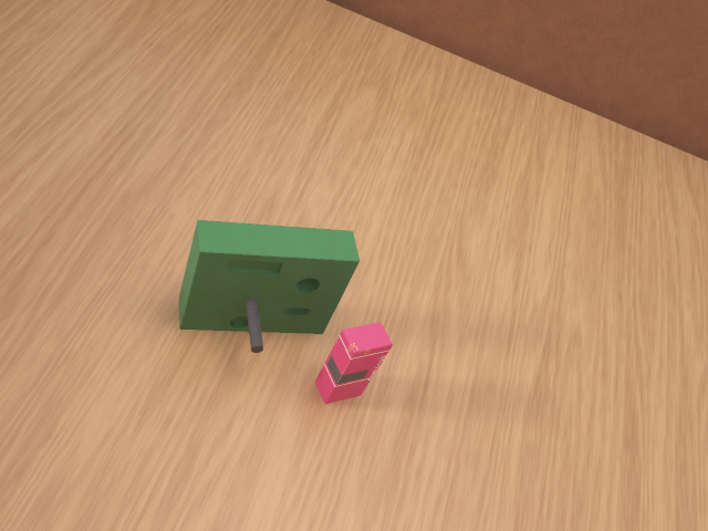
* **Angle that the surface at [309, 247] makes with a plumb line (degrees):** 90 degrees
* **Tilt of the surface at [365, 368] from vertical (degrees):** 0 degrees
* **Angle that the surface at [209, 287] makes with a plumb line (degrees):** 0 degrees
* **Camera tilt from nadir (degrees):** 44 degrees
